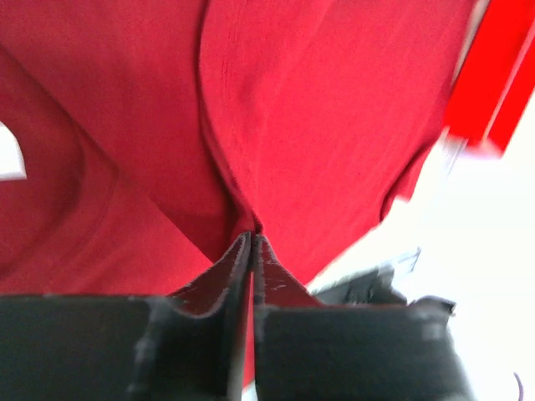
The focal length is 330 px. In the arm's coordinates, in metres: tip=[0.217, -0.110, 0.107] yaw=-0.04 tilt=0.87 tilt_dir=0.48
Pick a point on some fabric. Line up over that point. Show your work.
Fabric: at (179, 125)
Spot straight below the gripper: (156, 183)
Gap right in the picture ≈ 0.021 m
Gap up in the picture ≈ 0.033 m
Picture right, in the arm's axes = (cos(yaw), sin(yaw)) = (cos(-0.04), sin(-0.04)) = (0.999, -0.040)
Picture up, in the arm's axes = (-sin(yaw), cos(yaw)) = (0.040, 0.999)
Move = gap right × picture right + gap up × picture up = 0.021 × (0.999, -0.040) + 0.033 × (0.040, 0.999) = (0.022, 0.032) m
Goal = tip + move = (0.217, -0.110) + (0.022, 0.032) = (0.239, -0.078) m
Distance to move = √(0.022² + 0.032²) = 0.039 m
Already lined up (within 0.02 m)? 0.039 ≥ 0.02, so no
